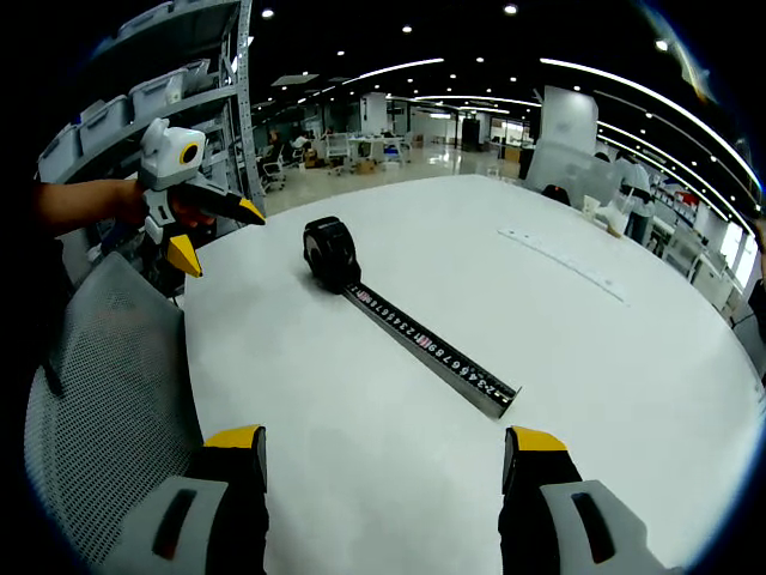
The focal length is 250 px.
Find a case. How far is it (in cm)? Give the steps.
Location: (329, 252)
Endpoints: (317, 220), (344, 287)
Span in pixels = √((344 − 317)² + (287 − 220)²) = 72 px
Real span ≈ 9.1 cm
Distance = focal length × real span ÷ span in pixels = 250 × 9.1 ÷ 72 = 31.6 cm
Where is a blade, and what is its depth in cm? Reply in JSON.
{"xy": [433, 351], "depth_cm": 23.5}
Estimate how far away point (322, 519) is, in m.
0.125
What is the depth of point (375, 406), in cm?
20.1
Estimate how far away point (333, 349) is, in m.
0.249
